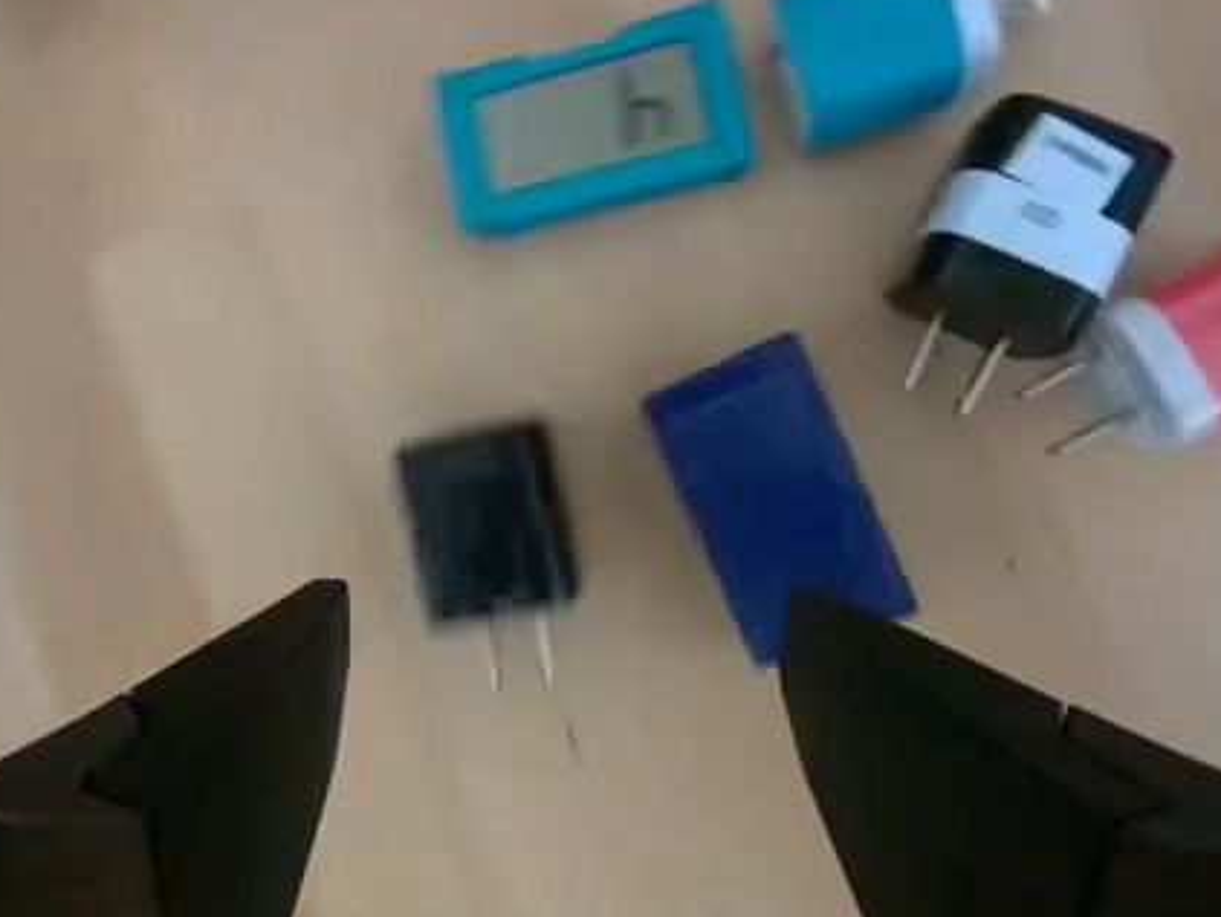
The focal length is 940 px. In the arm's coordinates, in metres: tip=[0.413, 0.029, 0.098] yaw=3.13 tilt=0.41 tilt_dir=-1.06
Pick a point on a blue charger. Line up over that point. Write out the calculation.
Blue charger: at (886, 36)
Where the gripper would land: (618, 543)
Error right in the picture ≈ 0.051 m
Error up in the picture ≈ 0.098 m
Picture right, in the arm's axes = (cos(yaw), sin(yaw)) = (cos(3.13), sin(3.13)) = (-1.000, 0.012)
Picture up, in the arm's axes = (-sin(yaw), cos(yaw)) = (-0.012, -1.000)
Move = error right × picture right + error up × picture up = 0.051 × (-1.000, 0.012) + 0.098 × (-0.012, -1.000) = (-0.052, -0.097) m
Target = tip + move = (0.413, 0.029) + (-0.052, -0.097) = (0.361, -0.068) m
Length of the move = √((-0.052)² + (-0.097)²) = 0.110 m
Lined up before moving (within 0.02 m)? 0.110 ≥ 0.02, so no
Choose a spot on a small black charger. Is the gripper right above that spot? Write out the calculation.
Small black charger: at (487, 519)
Where the gripper would land: (618, 543)
Error right in the picture ≈ -0.023 m
Error up in the picture ≈ 0.008 m
Picture right, in the arm's axes = (cos(yaw), sin(yaw)) = (cos(3.13), sin(3.13)) = (-1.000, 0.012)
Picture up, in the arm's axes = (-sin(yaw), cos(yaw)) = (-0.012, -1.000)
Move = error right × picture right + error up × picture up = -0.023 × (-1.000, 0.012) + 0.008 × (-0.012, -1.000) = (0.023, -0.008) m
Target = tip + move = (0.413, 0.029) + (0.023, -0.008) = (0.436, 0.021) m
Length of the move = √(0.023² + (-0.008)²) = 0.024 m
Lined up (within 0.02 m)? 0.024 ≥ 0.02, so no
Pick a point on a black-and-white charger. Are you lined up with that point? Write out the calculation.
Black-and-white charger: at (1022, 212)
Where the gripper would land: (618, 543)
Error right in the picture ≈ 0.073 m
Error up in the picture ≈ 0.063 m
Picture right, in the arm's axes = (cos(yaw), sin(yaw)) = (cos(3.13), sin(3.13)) = (-1.000, 0.012)
Picture up, in the arm's axes = (-sin(yaw), cos(yaw)) = (-0.012, -1.000)
Move = error right × picture right + error up × picture up = 0.073 × (-1.000, 0.012) + 0.063 × (-0.012, -1.000) = (-0.074, -0.062) m
Target = tip + move = (0.413, 0.029) + (-0.074, -0.062) = (0.339, -0.033) m
Length of the move = √((-0.074)² + (-0.062)²) = 0.097 m
Lined up (within 0.02 m)? 0.097 ≥ 0.02, so no
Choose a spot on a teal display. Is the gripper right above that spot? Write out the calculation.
Teal display: at (588, 117)
Where the gripper would land: (618, 543)
Error right in the picture ≈ -0.005 m
Error up in the picture ≈ 0.092 m
Picture right, in the arm's axes = (cos(yaw), sin(yaw)) = (cos(3.13), sin(3.13)) = (-1.000, 0.012)
Picture up, in the arm's axes = (-sin(yaw), cos(yaw)) = (-0.012, -1.000)
Move = error right × picture right + error up × picture up = -0.005 × (-1.000, 0.012) + 0.092 × (-0.012, -1.000) = (0.004, -0.092) m
Target = tip + move = (0.413, 0.029) + (0.004, -0.092) = (0.417, -0.063) m
Length of the move = √(0.004² + (-0.092)²) = 0.092 m
Lined up (within 0.02 m)? 0.092 ≥ 0.02, so no
